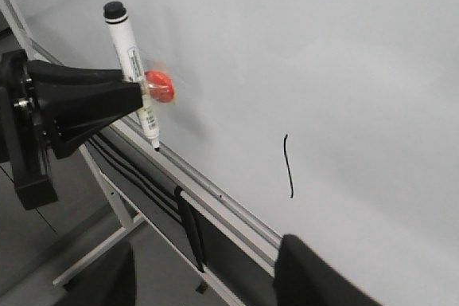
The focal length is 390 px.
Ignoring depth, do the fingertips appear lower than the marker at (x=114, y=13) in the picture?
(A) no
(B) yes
(B)
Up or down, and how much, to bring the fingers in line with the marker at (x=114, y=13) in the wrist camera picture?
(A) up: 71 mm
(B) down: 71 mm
(A)
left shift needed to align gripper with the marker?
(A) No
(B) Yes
(B)
